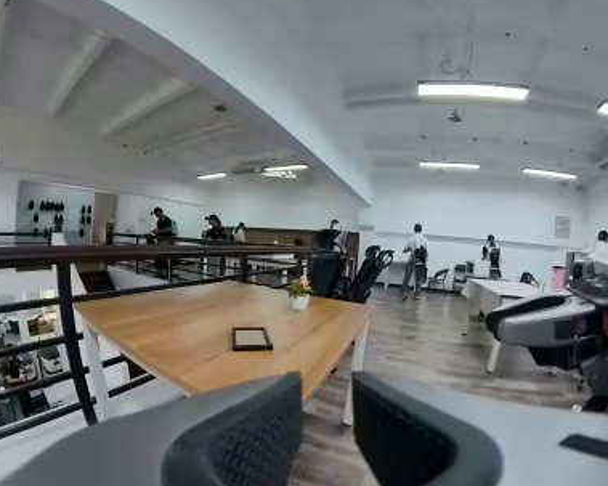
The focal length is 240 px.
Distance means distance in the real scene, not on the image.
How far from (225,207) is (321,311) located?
594.1cm

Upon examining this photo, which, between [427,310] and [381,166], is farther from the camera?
[381,166]

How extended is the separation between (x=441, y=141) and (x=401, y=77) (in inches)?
83.06

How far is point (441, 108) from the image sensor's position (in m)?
3.367

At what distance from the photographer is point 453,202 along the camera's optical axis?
5.072 meters

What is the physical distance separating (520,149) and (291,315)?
19.357 ft

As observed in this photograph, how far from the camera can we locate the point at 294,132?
2.405 metres

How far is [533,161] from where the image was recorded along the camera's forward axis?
3.805 m

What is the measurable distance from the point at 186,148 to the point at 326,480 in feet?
21.980

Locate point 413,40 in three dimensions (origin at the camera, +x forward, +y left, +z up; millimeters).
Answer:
(2265, -1242, 2456)

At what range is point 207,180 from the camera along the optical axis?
6436 mm

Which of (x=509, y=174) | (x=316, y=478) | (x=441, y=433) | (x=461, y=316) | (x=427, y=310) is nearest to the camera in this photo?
(x=441, y=433)

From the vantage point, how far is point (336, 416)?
1302 millimetres

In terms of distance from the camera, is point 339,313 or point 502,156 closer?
point 339,313

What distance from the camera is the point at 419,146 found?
4.744m

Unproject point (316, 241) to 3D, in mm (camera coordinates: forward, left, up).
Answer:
(1596, -84, 11)

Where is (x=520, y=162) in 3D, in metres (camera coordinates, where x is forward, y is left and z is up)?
(4.034, -4.706, 1.861)

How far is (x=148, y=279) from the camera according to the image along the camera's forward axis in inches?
170.04

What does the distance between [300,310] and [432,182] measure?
5.512m

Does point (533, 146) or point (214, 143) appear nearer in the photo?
point (533, 146)

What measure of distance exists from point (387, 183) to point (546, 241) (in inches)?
163.47

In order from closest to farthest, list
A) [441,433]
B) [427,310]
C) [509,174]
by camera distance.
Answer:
1. [441,433]
2. [427,310]
3. [509,174]

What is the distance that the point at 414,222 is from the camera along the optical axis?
5414 mm
